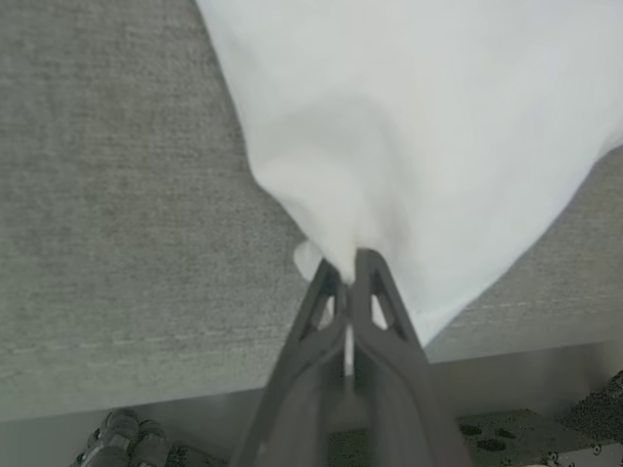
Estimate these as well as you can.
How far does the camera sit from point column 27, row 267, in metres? 0.105
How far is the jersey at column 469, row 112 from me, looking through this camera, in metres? 0.107
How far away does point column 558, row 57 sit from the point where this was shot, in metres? 0.105
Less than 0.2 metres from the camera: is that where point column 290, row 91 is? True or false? true
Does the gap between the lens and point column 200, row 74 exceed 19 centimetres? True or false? false
